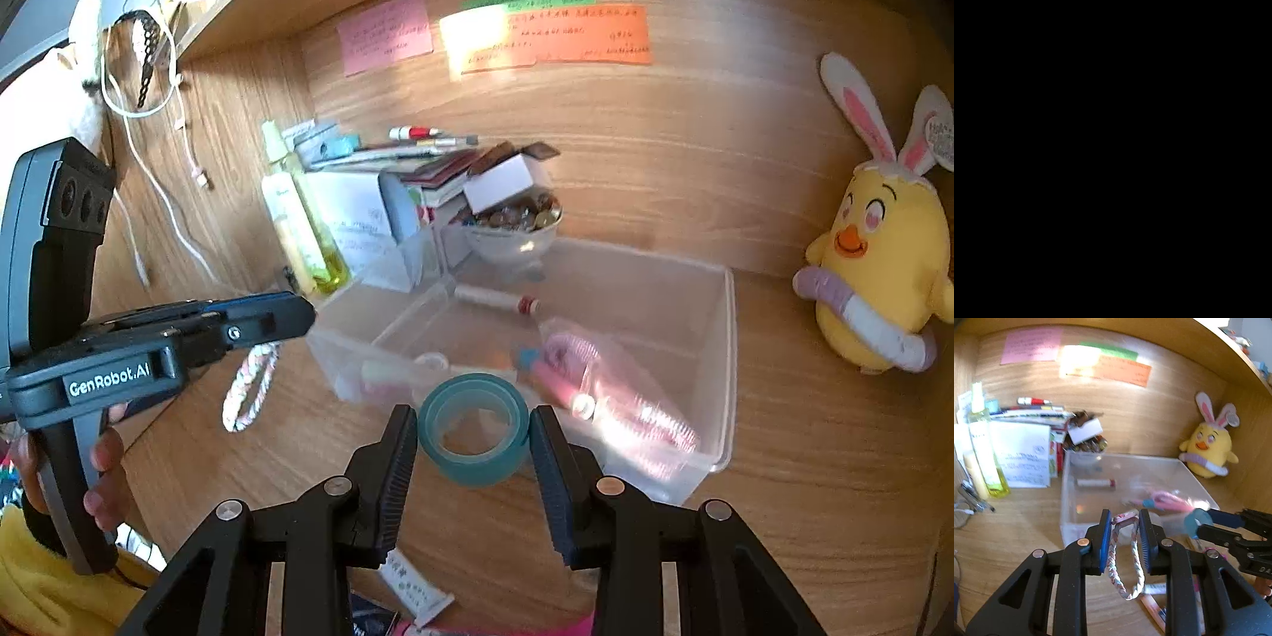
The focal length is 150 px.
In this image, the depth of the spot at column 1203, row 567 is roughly 5.6cm.
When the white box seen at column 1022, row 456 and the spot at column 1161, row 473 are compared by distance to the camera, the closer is the white box seen at column 1022, row 456.
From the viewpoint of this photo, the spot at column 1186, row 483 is 30.0cm away.
